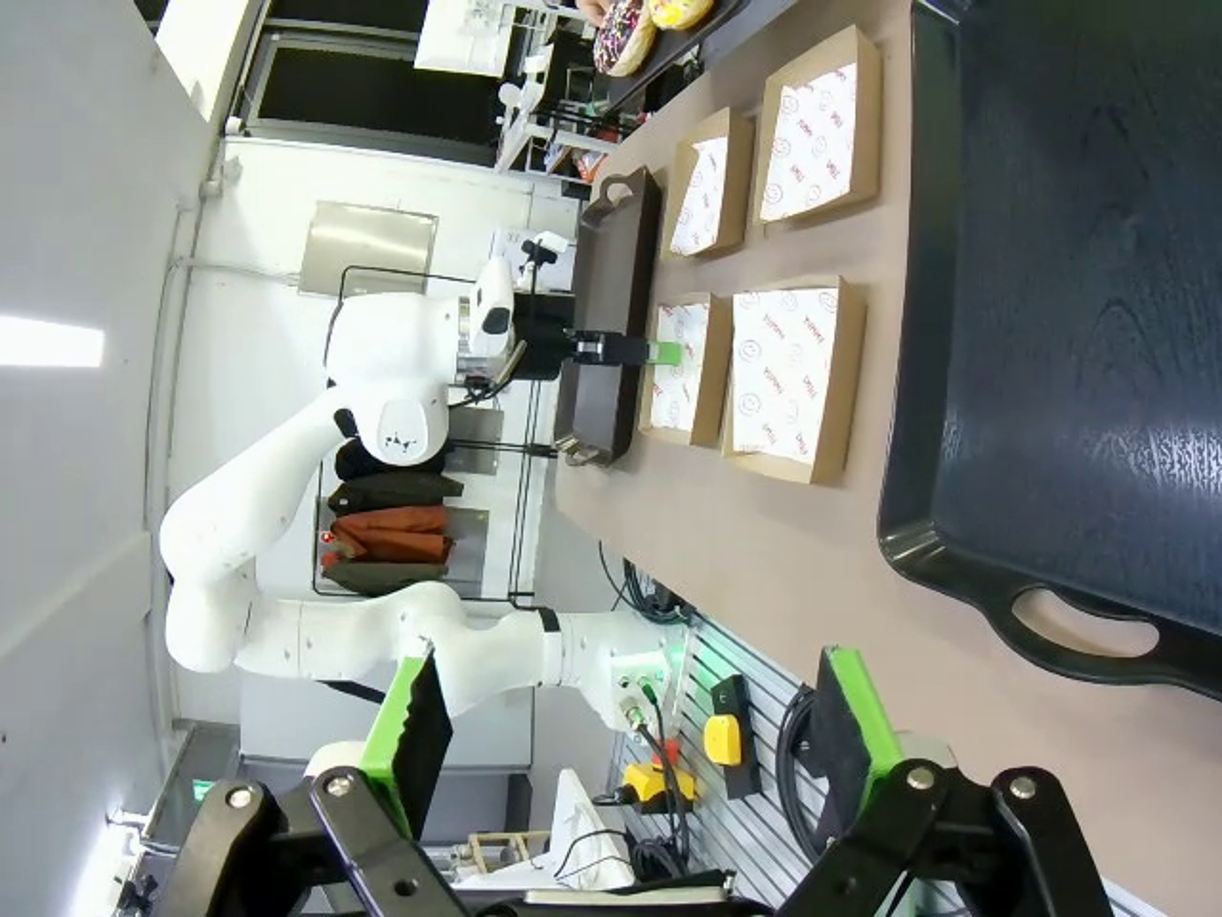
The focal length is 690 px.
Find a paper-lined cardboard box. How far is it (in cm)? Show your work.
Location: (680, 396)
Endpoints: (677, 442), (695, 296)
Apparent span = √((695 − 677)² + (442 − 296)²) = 147 px
True span ≈ 14.6 cm
Depth = focal length × true span / apparent span = 690 × 14.6 / 147 = 68.5 cm
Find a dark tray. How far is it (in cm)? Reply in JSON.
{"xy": [1054, 463], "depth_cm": 29.5}
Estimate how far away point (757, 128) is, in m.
0.610
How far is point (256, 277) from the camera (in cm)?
375.4
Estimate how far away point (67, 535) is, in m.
2.322
